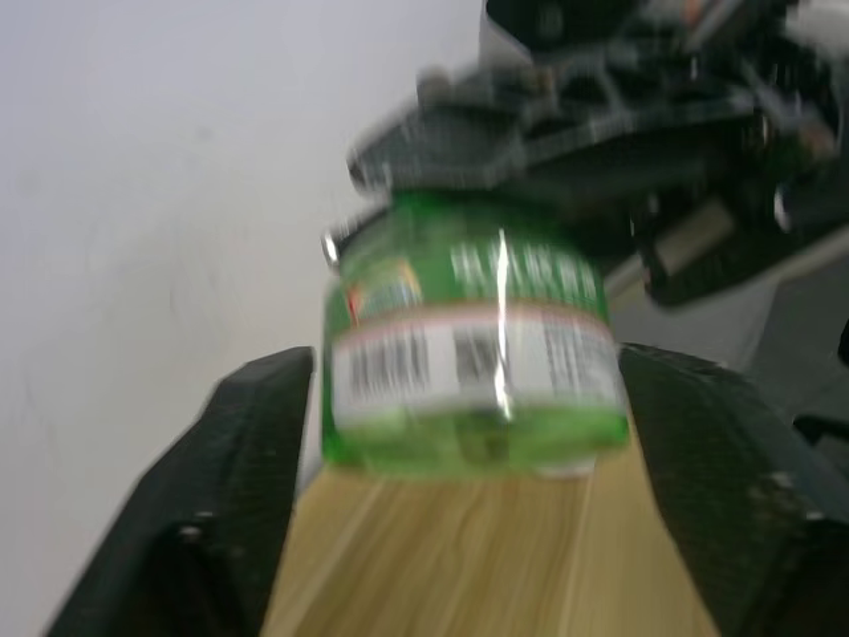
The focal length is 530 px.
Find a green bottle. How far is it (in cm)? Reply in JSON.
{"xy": [470, 365], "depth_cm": 7.9}
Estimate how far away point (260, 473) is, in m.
0.067
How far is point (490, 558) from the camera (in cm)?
34.9
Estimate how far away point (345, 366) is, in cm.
8.8
